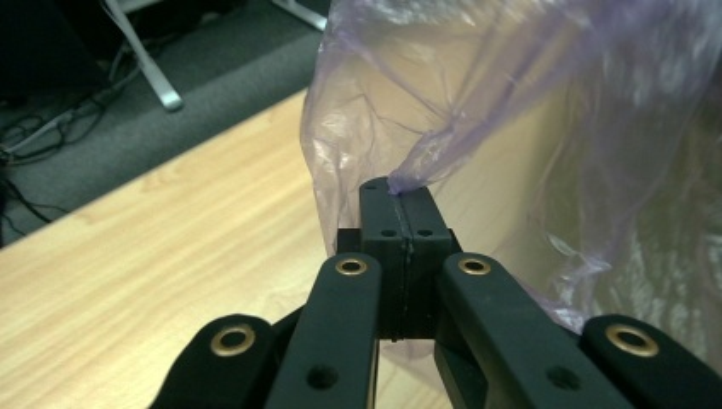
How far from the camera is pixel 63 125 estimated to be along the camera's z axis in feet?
4.690

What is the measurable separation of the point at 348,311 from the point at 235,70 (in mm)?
1708

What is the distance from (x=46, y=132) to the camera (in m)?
1.411

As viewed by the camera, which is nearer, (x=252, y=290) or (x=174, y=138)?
(x=252, y=290)

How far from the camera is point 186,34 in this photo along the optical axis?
1.799 m

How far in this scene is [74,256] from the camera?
264mm

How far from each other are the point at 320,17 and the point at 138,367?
180.5 centimetres

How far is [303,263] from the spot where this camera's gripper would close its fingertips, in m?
0.146

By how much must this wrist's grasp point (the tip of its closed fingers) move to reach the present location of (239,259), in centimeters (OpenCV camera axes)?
(-9.3, 3.2, 13.9)

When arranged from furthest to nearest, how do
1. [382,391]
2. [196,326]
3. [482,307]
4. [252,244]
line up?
[252,244] > [196,326] > [382,391] > [482,307]

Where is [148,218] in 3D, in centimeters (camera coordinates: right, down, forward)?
(-16.0, 1.2, 28.0)

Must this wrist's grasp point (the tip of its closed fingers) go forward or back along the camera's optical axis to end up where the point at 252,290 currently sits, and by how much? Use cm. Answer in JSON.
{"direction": "forward", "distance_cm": 12.4}

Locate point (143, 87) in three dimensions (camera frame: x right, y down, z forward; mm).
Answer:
(-910, -490, 1546)

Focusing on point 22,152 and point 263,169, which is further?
point 22,152

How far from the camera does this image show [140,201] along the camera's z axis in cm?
29.1

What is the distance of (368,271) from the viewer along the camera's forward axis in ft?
0.239

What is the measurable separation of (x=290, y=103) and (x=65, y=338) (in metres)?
0.249

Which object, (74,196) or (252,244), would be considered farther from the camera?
(74,196)

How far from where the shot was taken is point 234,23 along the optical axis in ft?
6.029

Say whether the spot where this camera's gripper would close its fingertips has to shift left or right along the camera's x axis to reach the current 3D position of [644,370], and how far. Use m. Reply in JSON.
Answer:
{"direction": "right", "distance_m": 0.029}

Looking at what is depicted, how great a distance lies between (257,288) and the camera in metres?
0.237

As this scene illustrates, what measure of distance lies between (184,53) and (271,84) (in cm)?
53.9

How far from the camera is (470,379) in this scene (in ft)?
0.223

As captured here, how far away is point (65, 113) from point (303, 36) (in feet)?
3.407

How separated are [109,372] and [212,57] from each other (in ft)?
5.631

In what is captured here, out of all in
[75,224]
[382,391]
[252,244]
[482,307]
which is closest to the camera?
[482,307]

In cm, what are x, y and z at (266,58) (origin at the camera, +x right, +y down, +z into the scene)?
(-40.8, -63.7, 161.4)
